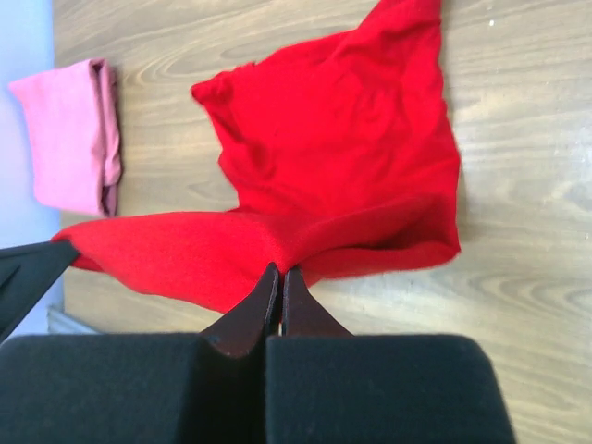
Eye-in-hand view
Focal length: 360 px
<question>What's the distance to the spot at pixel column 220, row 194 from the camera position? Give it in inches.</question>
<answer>16.4 inches.</answer>
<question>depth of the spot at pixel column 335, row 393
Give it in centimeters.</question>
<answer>3.1 centimeters.</answer>
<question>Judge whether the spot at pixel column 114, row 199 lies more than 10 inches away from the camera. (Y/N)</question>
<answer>Y.</answer>
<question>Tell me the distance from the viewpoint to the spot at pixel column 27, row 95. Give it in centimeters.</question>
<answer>59.7 centimeters.</answer>
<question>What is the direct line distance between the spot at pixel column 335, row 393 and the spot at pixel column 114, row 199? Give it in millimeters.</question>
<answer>575 millimeters.</answer>
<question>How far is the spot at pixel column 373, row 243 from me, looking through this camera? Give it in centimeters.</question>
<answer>23.5 centimeters.</answer>
